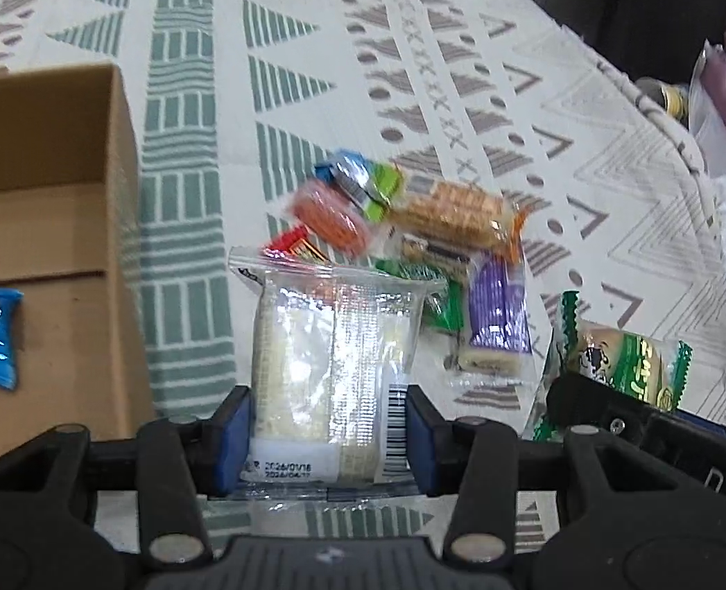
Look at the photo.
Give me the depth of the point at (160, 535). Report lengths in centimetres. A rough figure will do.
6 centimetres
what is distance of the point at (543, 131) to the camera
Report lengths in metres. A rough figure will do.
0.46 metres
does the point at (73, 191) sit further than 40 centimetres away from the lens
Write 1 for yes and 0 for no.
0
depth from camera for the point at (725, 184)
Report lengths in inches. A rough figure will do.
20 inches
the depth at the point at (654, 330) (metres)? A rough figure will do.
0.38 metres
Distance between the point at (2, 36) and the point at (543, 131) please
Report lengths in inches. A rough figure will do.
21 inches
